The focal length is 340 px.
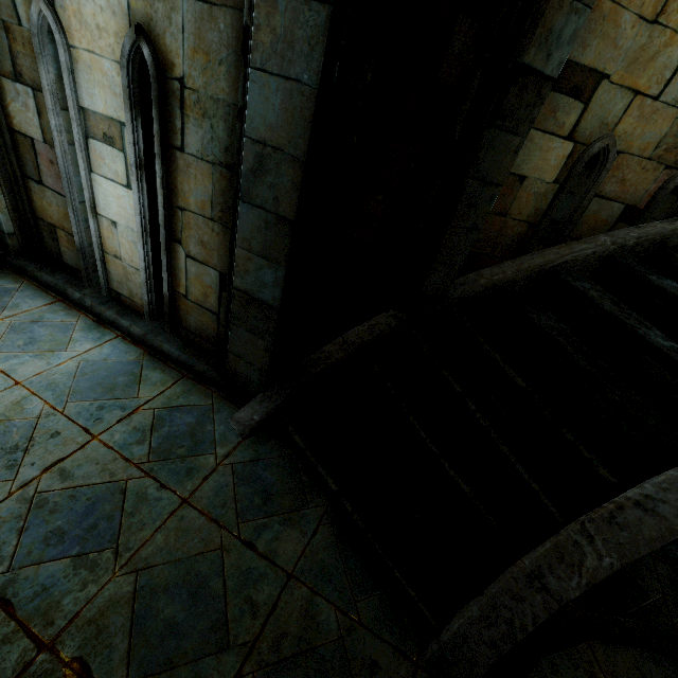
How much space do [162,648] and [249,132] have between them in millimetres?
3075

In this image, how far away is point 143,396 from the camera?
316 centimetres

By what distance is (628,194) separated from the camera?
11.1 ft

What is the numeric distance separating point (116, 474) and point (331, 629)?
6.17ft

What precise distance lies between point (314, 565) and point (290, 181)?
8.63 feet

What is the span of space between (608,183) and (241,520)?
4517mm

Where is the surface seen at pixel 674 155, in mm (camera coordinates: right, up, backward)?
(3129, 1716, -3164)

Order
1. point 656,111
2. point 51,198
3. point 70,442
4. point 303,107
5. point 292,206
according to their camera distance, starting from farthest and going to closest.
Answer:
point 51,198 → point 656,111 → point 70,442 → point 292,206 → point 303,107

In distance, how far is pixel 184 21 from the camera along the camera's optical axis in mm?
2193

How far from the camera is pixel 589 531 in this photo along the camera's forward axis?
197 cm

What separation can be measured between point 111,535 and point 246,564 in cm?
91

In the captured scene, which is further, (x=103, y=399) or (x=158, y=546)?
(x=103, y=399)

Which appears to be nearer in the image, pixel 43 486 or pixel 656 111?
pixel 43 486

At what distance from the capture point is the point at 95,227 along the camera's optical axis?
3463 millimetres

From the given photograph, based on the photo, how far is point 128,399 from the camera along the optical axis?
3098 mm

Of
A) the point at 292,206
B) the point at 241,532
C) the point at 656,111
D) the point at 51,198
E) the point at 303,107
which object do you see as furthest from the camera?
the point at 51,198

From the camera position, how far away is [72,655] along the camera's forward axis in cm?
180

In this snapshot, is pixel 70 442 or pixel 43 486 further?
pixel 70 442

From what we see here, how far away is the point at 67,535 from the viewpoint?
86.4 inches

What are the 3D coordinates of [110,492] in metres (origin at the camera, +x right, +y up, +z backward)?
(-1.66, -1.11, -2.46)

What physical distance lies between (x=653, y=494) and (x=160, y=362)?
4.02 m

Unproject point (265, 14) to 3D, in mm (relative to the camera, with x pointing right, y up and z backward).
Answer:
(-392, 1728, -1804)

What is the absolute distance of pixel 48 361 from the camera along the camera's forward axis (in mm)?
3205
